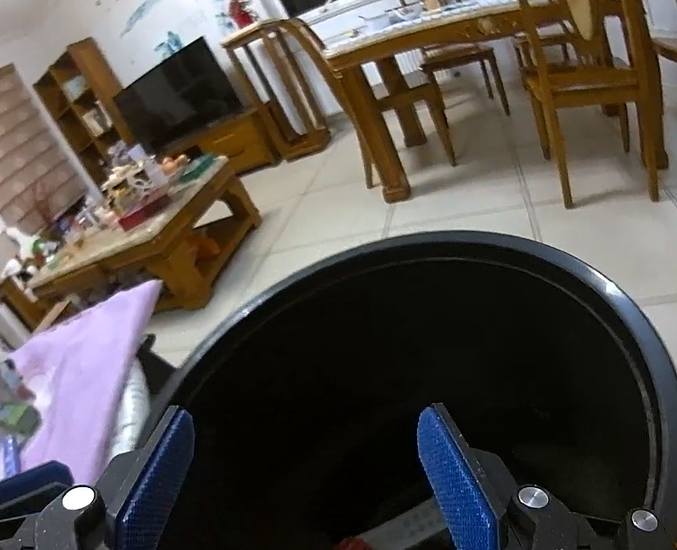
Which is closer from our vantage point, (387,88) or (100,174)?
(387,88)

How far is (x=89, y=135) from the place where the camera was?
12.041 feet

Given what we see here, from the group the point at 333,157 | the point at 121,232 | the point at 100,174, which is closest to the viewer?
the point at 121,232

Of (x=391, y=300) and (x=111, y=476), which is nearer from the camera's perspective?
(x=111, y=476)

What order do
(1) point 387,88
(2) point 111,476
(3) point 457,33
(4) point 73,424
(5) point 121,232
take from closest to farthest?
(2) point 111,476, (4) point 73,424, (3) point 457,33, (5) point 121,232, (1) point 387,88

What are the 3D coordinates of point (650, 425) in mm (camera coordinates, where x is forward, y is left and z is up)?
(132, -134, -58)

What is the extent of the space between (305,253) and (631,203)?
4.784ft

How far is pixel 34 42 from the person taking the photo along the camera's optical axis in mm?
3310

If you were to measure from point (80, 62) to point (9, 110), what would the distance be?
0.939 metres

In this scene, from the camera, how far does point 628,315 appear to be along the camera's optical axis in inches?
6.46

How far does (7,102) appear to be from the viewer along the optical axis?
3.061 metres

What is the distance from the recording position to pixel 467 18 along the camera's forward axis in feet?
4.419

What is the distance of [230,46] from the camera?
9.008 ft

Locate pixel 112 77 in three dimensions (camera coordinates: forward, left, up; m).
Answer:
(3.476, 2.226, 2.085)

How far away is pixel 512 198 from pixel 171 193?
1612 mm

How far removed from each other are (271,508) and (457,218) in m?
1.594

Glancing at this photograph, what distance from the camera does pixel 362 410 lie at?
30.4 centimetres

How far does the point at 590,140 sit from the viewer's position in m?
1.815

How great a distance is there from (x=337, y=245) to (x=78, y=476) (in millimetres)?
1718

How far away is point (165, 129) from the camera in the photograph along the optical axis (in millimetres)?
3452

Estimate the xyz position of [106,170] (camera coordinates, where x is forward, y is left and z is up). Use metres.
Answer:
(3.936, 2.467, 1.190)

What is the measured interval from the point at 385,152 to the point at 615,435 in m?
1.822

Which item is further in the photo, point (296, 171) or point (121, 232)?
point (296, 171)
